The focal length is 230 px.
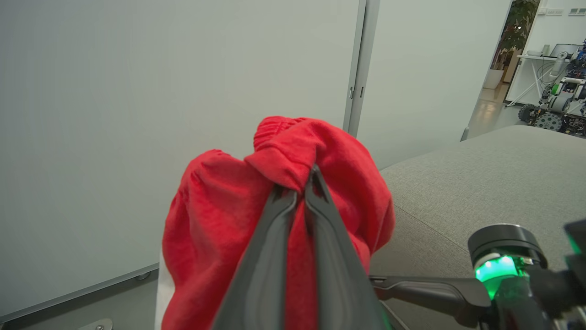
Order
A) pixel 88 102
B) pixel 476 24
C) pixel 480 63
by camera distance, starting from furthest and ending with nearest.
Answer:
1. pixel 480 63
2. pixel 476 24
3. pixel 88 102

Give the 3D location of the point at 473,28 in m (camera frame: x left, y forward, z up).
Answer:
(-0.775, 0.947, 0.562)

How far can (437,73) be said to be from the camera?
0.934 m

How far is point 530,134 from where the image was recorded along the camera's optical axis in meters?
0.807

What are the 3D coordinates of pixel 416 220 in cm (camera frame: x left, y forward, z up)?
(-22.8, 41.9, -11.9)

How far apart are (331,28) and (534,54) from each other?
158.33 inches

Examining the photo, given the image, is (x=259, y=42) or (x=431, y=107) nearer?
(x=259, y=42)

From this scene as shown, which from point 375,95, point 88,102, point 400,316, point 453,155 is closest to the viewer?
point 88,102

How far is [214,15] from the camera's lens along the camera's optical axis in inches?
17.02

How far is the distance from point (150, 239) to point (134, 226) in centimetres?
5.7

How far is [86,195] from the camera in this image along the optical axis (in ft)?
1.425

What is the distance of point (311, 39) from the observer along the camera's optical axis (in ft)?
1.878

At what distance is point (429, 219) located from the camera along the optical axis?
41.0cm

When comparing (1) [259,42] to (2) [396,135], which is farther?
(2) [396,135]

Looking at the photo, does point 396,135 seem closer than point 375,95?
No

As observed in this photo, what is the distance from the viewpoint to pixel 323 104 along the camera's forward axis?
2.241 ft

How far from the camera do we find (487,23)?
99.6 cm

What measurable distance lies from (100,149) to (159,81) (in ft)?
0.570

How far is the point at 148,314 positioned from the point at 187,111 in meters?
0.510

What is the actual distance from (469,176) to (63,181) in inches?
32.93

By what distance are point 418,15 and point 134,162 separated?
3.074 feet

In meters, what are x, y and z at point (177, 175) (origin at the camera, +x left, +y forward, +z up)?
(0.277, 0.521, -0.042)

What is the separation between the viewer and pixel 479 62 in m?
1.096
